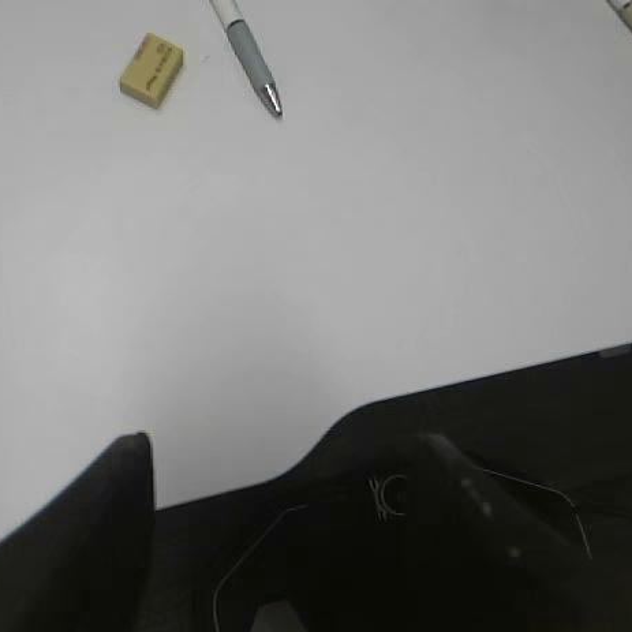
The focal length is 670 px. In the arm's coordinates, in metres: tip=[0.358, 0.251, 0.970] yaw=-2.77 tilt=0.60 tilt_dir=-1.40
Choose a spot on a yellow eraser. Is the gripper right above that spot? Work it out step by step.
Yellow eraser: at (148, 78)
Where the gripper would land: (215, 470)
Gap right in the picture ≈ -0.038 m
Gap up in the picture ≈ 0.193 m
Picture right, in the arm's axes = (cos(yaw), sin(yaw)) = (cos(-2.77), sin(-2.77)) = (-0.932, -0.363)
Picture up, in the arm's axes = (-sin(yaw), cos(yaw)) = (0.363, -0.932)
Move = gap right × picture right + gap up × picture up = -0.038 × (-0.932, -0.363) + 0.193 × (0.363, -0.932) = (0.105, -0.166) m
Goal = tip + move = (0.358, 0.251) + (0.105, -0.166) = (0.463, 0.085) m
Distance to move = √(0.105² + (-0.166)²) = 0.196 m
Lined up (within 0.02 m)? 0.196 ≥ 0.02, so no
